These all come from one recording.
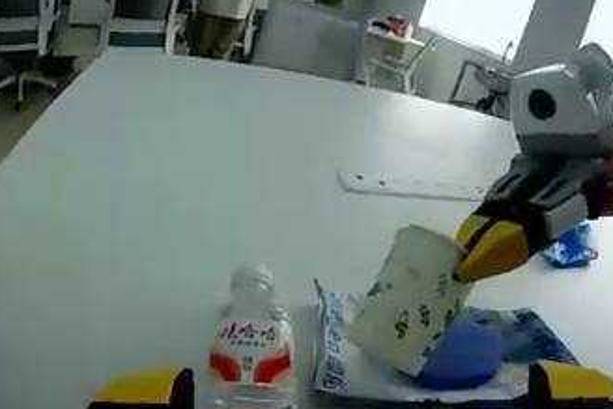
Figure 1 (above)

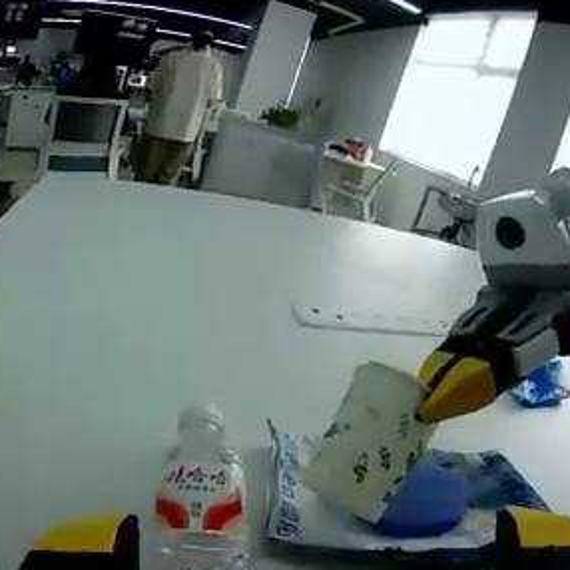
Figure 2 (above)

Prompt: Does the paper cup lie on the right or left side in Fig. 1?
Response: right

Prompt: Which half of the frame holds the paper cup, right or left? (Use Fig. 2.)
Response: right

